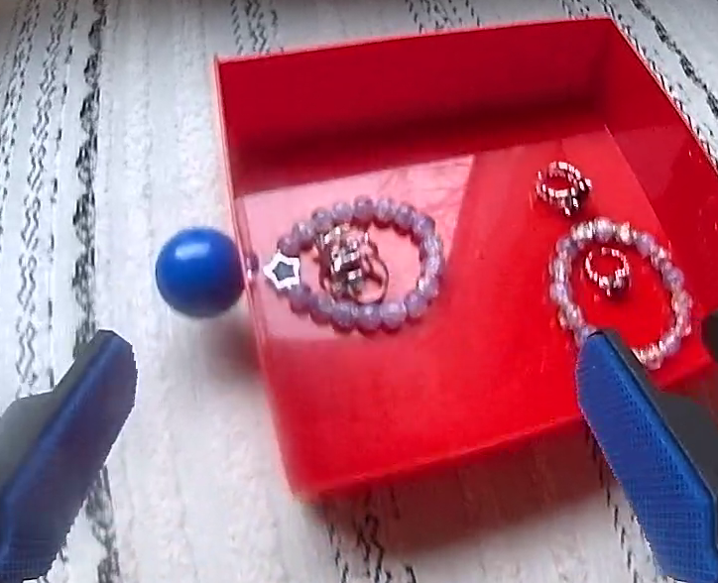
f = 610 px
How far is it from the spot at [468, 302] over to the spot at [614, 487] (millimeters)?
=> 100
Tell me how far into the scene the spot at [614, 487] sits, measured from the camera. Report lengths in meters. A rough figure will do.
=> 0.22
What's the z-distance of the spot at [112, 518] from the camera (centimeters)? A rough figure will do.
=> 21
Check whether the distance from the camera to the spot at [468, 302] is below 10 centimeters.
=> No.
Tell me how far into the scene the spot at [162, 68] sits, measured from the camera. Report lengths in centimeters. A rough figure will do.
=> 31
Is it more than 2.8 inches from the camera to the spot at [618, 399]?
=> Yes.
